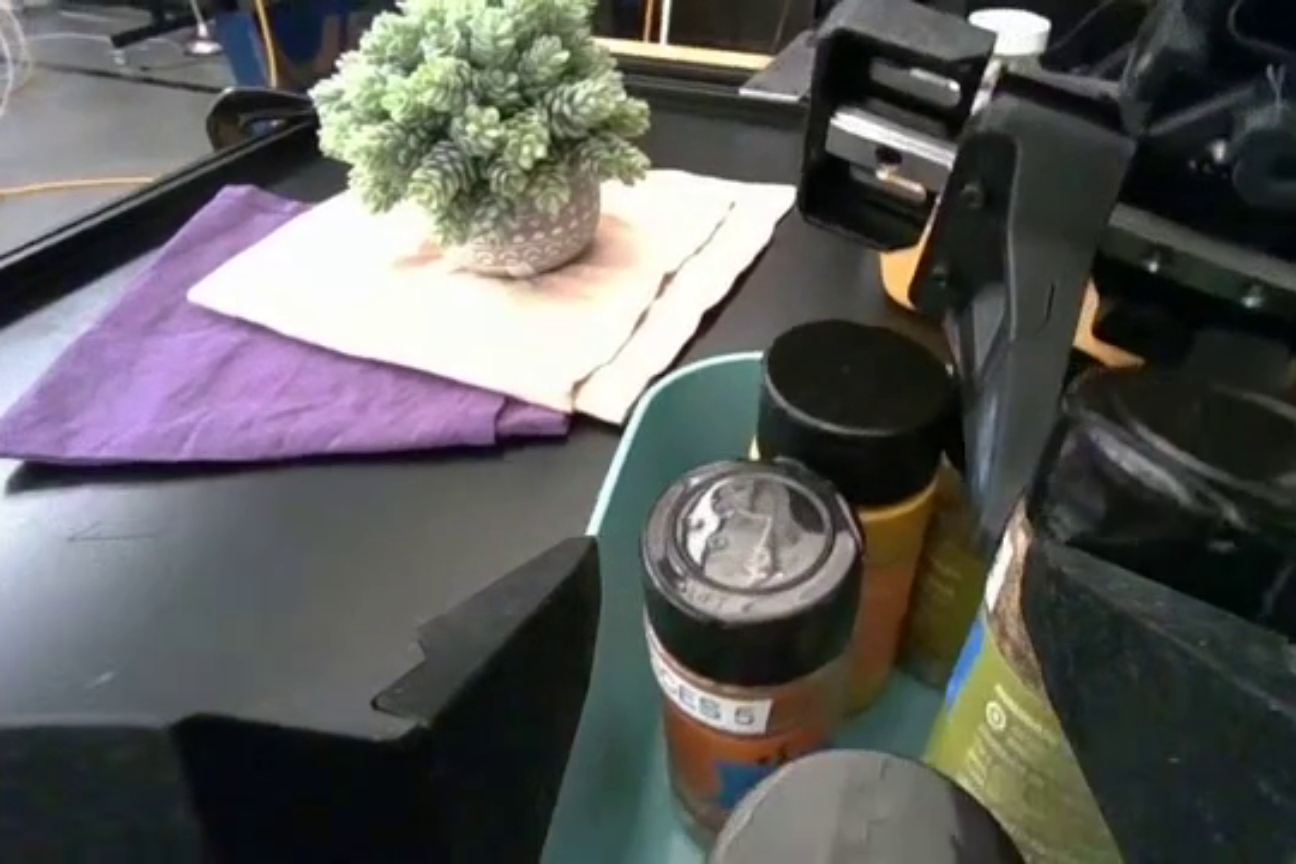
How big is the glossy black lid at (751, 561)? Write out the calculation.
Physical size ~ 4.5 cm
Endpoints: (751, 462), (751, 685)
Apparent size = 685 - 462 = 223 px
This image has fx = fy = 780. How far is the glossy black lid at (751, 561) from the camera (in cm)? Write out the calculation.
Distance = focal length * physical size / apparent size = 780 * 4.5 / 223 = 15.7 cm
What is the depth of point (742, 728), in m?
0.158
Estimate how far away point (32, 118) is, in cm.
305.6
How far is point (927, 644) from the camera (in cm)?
22.9
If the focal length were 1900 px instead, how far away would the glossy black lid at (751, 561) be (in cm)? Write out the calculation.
Distance = focal length * physical size / apparent size = 1900 * 4.5 / 223 = 38.3 cm
